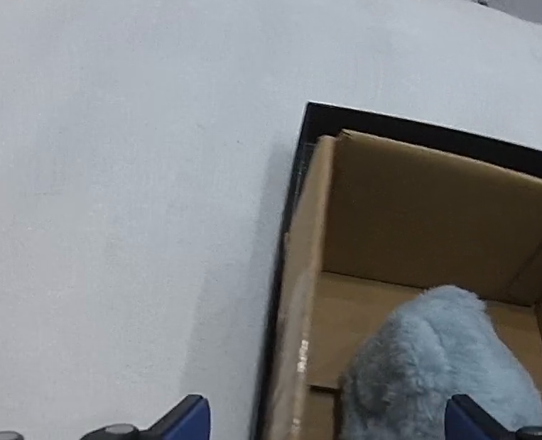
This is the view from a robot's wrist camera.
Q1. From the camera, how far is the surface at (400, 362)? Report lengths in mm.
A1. 176mm

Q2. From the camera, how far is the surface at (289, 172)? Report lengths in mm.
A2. 342mm

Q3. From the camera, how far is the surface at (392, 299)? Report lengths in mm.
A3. 266mm

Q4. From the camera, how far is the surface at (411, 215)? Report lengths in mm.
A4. 230mm

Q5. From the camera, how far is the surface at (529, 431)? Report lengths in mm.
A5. 95mm

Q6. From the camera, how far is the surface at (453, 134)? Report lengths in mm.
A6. 331mm

